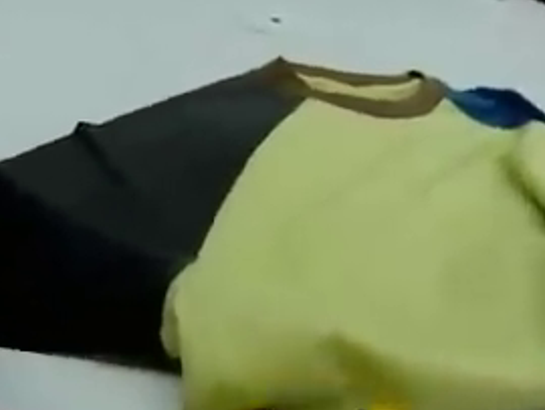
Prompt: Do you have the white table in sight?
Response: yep

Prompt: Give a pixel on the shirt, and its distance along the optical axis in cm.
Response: <412, 263>, 17.8 cm

